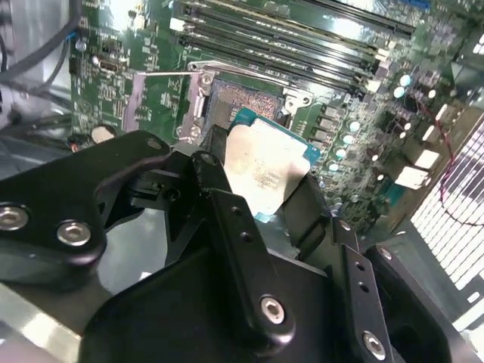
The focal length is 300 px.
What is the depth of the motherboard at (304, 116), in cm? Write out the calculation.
Actual size ≈ 31.8 cm
Edge pixels: (74, 116), (457, 116)
Size in pixels = 457 − 74 = 383 px
Depth = focal length × actual size / size in pixels = 300 × 31.8 / 383 = 24.9 cm
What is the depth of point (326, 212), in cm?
12.7
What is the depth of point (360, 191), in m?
0.292
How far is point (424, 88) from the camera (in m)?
0.235
